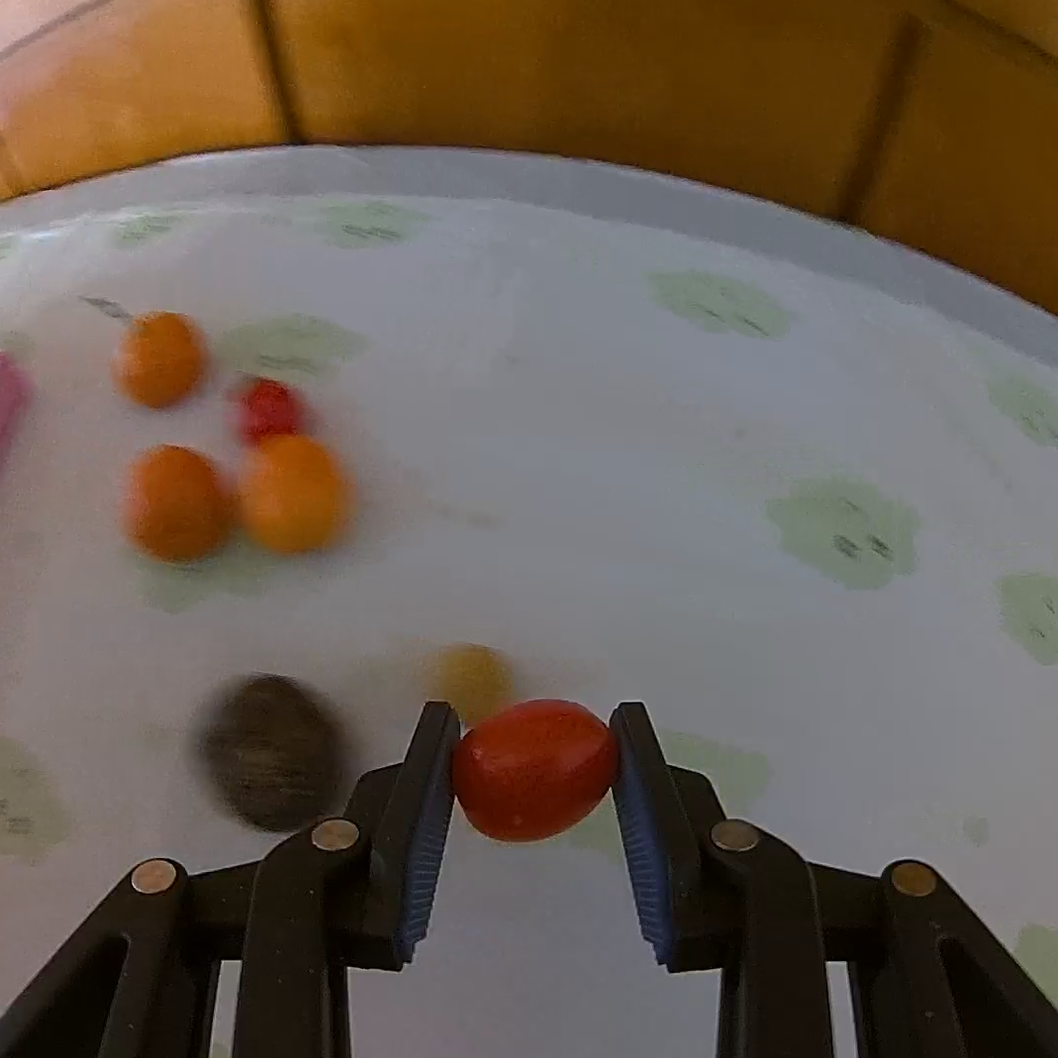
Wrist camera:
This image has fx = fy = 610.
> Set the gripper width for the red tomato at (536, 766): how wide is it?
3.1 centimetres, roughly.
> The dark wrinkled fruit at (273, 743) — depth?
The depth is 14.3 centimetres.
